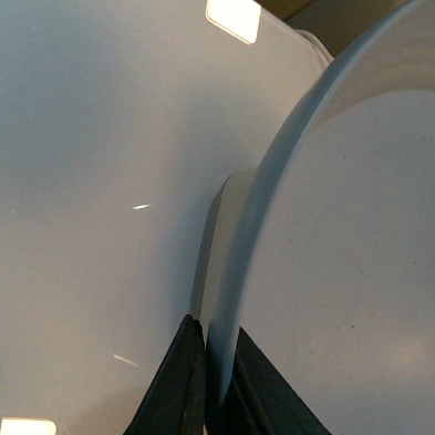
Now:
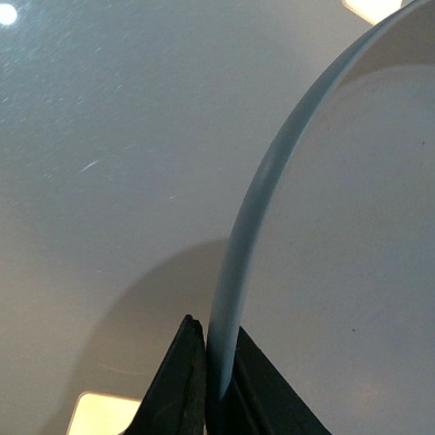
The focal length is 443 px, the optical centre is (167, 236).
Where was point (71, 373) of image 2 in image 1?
out of view
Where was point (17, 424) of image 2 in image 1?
out of view
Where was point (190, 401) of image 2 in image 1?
on the gripper
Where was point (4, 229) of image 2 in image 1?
out of view
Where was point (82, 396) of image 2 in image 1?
out of view
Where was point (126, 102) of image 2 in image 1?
out of view
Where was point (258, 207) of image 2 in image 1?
moved
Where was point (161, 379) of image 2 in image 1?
on the gripper
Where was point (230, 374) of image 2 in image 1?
on the gripper
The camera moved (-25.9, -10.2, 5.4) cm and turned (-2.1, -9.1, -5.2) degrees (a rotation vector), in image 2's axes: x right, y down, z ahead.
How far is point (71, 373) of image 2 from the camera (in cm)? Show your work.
Match in image 1: out of view, so can't triangulate
Depth: about 21.5 cm
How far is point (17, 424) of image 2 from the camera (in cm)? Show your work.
Match in image 1: out of view, so can't triangulate
Depth: about 20.7 cm
